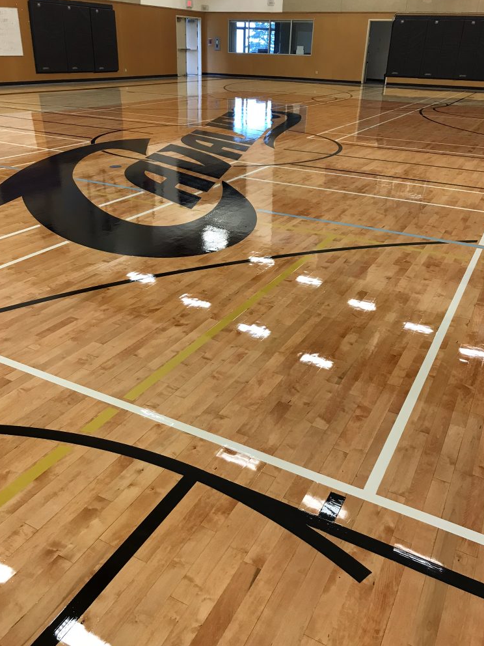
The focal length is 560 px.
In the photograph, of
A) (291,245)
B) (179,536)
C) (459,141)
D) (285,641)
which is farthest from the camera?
(459,141)

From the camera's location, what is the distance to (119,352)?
369 centimetres

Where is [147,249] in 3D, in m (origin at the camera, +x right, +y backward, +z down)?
(-0.91, -5.48, -0.72)

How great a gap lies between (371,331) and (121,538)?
2405 millimetres

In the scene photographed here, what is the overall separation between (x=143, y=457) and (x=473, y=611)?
1.57 metres

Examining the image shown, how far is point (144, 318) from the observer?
13.6 feet

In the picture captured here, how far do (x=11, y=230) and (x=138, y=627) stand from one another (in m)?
4.94

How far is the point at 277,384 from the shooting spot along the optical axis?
3417 mm

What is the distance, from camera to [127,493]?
2565mm

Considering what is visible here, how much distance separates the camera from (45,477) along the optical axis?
8.69ft

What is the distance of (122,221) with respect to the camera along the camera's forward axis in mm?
6239

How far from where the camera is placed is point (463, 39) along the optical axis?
21.2 metres

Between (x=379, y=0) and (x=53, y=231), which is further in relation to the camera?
(x=379, y=0)

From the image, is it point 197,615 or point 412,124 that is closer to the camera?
point 197,615

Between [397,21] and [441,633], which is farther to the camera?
[397,21]

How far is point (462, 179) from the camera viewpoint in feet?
28.1

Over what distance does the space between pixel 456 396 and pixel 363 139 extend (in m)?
9.37

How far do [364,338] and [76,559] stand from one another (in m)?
2.45

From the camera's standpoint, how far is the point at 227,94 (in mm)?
19573

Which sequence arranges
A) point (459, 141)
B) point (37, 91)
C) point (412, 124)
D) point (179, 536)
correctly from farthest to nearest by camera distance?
point (37, 91)
point (412, 124)
point (459, 141)
point (179, 536)

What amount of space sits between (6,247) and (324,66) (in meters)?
22.9

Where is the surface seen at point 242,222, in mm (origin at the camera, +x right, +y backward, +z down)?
(11, -6290, -1123)

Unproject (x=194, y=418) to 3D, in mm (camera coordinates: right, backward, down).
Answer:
(-261, -3078, 521)
